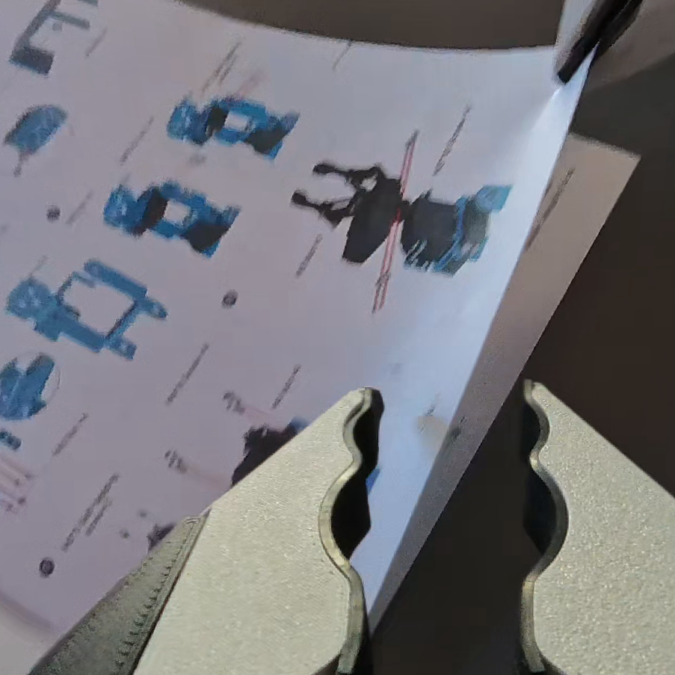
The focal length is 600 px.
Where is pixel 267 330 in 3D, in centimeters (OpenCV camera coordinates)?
(-2.0, 0.0, 20.2)

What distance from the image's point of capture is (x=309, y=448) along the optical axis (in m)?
0.111

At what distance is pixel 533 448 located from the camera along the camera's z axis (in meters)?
0.111

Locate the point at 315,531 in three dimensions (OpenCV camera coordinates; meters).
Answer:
(-0.003, 0.030, 0.090)

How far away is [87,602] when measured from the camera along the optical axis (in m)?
0.181

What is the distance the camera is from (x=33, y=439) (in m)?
0.213

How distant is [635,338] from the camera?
0.161m

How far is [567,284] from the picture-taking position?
0.574 ft

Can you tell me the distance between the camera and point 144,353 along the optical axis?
0.214 metres

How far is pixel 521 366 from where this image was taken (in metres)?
0.168

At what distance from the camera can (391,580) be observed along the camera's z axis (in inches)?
6.06
